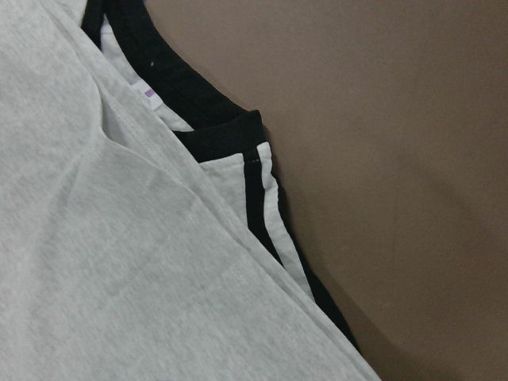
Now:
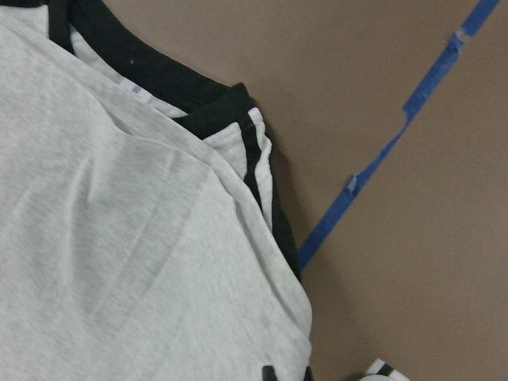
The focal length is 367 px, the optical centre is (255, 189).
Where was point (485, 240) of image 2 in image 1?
out of view
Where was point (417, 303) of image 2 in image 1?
out of view
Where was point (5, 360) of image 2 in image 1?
out of view
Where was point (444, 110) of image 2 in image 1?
out of view
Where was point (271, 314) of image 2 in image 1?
out of view
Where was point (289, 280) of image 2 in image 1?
out of view
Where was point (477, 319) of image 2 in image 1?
out of view
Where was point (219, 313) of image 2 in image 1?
out of view
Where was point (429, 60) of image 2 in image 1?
out of view
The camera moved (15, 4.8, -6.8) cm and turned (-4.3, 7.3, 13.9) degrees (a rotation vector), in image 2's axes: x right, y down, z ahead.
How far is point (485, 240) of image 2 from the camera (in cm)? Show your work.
Same point in image 1: out of view, so can't triangulate
Estimated depth ≈ 23.8 cm
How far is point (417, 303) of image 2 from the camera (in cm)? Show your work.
Same point in image 1: out of view, so can't triangulate
Estimated depth ≈ 24.6 cm
